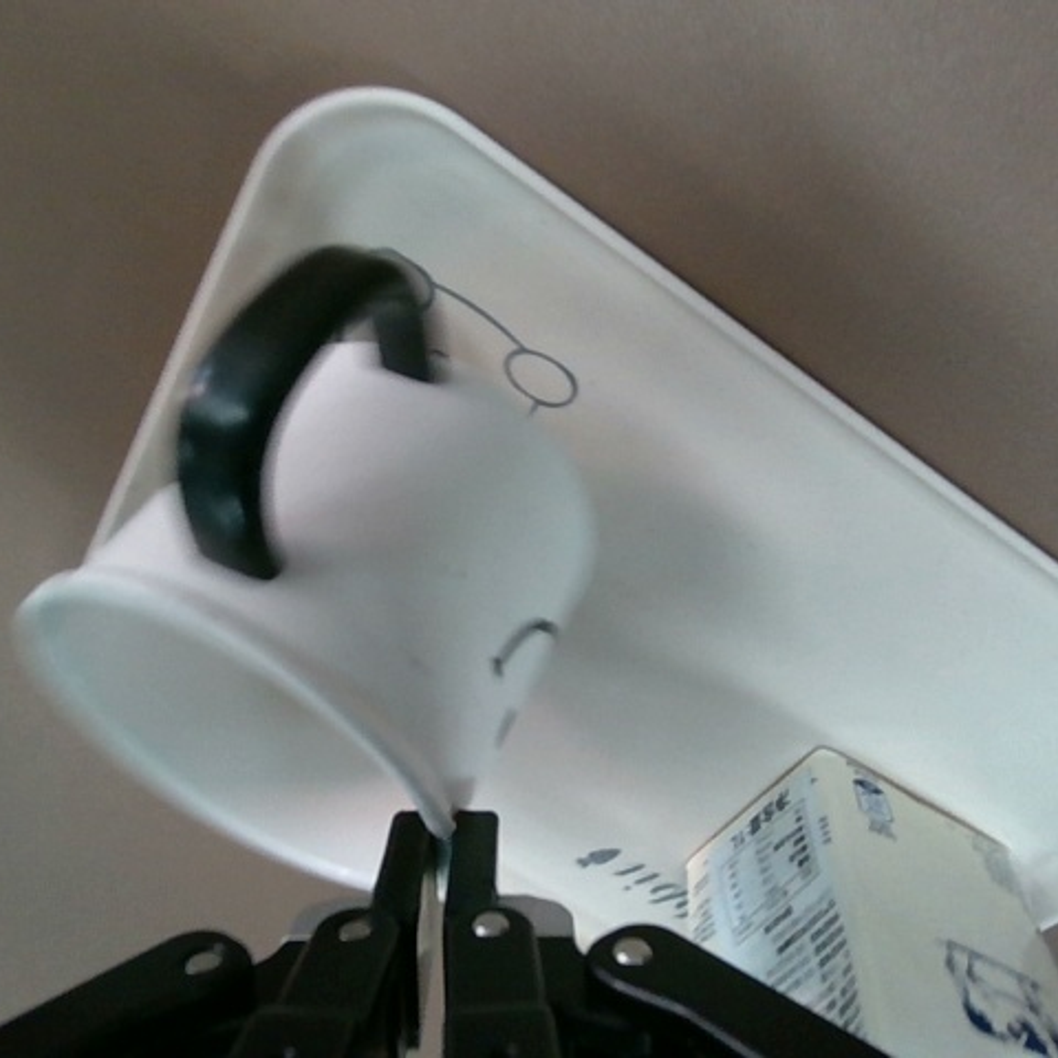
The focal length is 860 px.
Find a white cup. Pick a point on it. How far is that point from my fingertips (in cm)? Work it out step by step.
Where the fingertips would meet: pixel (447, 861), depth ≈ 16.4 cm
White cup: pixel (329, 684), depth ≈ 12.2 cm
Ahead = object depth - fingertip depth = 12.2 - 16.4 = -4.2 cm
Right of the fingertips ≈ -1.4 cm
Down from the fingertips ≈ -4.1 cm
Straight-line distance = √(ahead² + right² + down²) = √((-4.2)² + (-1.4)² + (-4.1)²) = 6.0 cm
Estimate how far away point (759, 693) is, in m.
0.25
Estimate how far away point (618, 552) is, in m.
0.24
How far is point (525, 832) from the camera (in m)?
0.30
